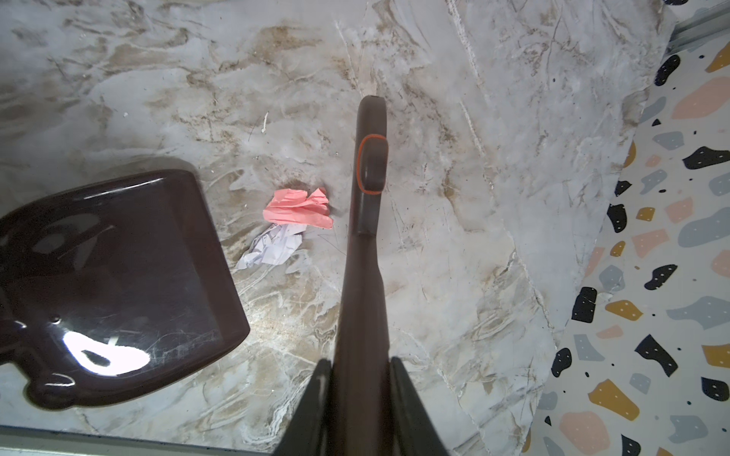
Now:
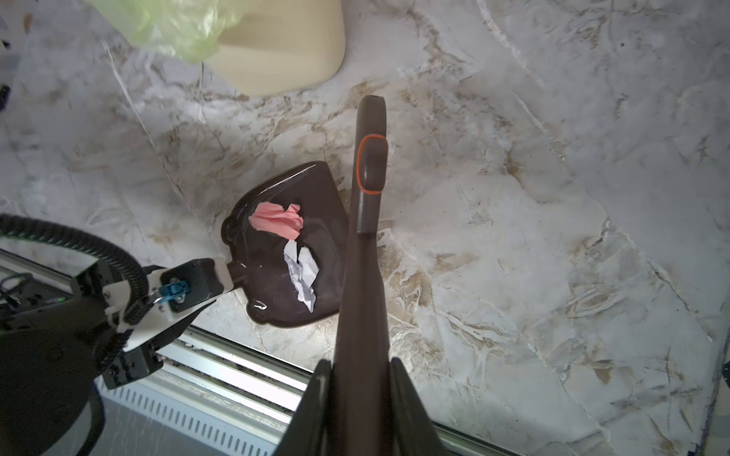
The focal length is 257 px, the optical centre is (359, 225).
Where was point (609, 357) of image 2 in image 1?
[494, 371]
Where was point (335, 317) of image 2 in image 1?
[221, 368]
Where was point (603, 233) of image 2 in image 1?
[509, 263]
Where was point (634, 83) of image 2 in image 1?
[554, 122]
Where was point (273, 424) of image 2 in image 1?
out of view
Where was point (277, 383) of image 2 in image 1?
out of view
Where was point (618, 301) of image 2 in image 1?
[508, 323]
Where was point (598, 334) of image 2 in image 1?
[490, 353]
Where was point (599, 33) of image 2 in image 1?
[540, 60]
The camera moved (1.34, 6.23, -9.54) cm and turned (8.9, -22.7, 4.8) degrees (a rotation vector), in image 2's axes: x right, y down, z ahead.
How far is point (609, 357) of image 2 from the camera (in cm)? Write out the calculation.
In image 1: (494, 371)
Lens distortion: small, but non-square pixels can throw off triangulation
Depth ≈ 31.8 cm
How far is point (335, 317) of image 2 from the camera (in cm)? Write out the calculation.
In image 1: (221, 368)
Lens distortion: small, but non-square pixels can throw off triangulation
Depth ≈ 35.9 cm
